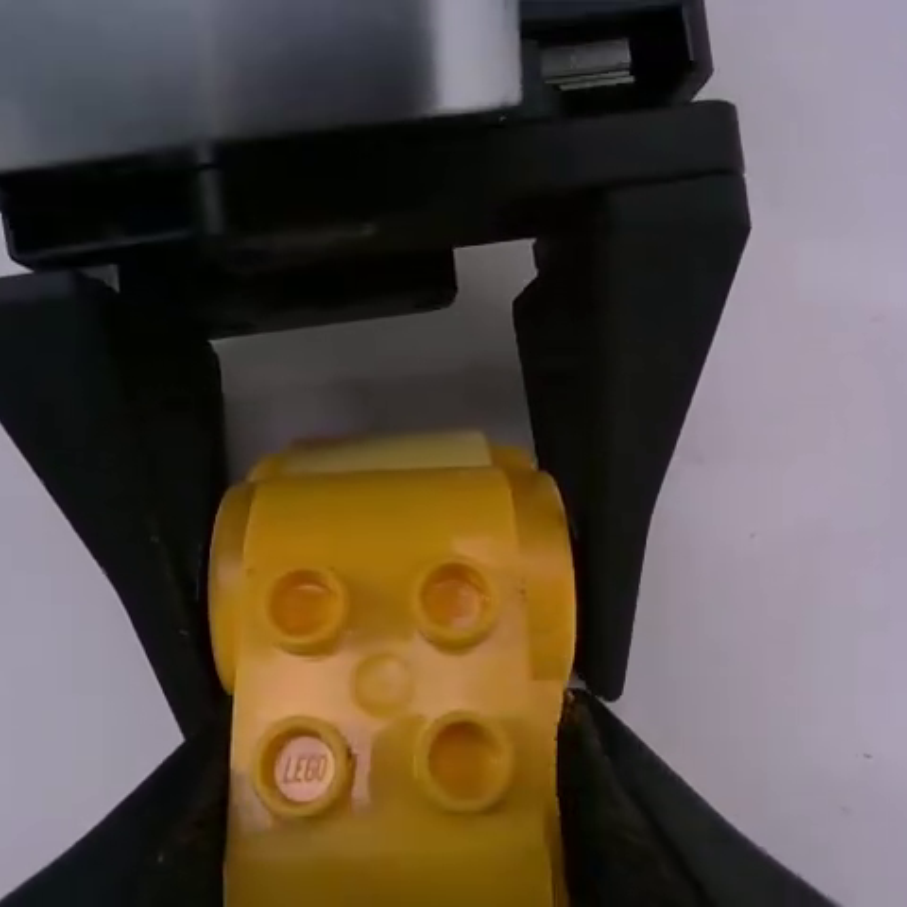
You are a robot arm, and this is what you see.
(1) Sideways and up-down adjustment to point the claw at the yellow studded block at pixel column 393, row 609?
1: 0.1 in left; 1.0 in down
2: 0.1 in left; 1.0 in up
Solution: 2
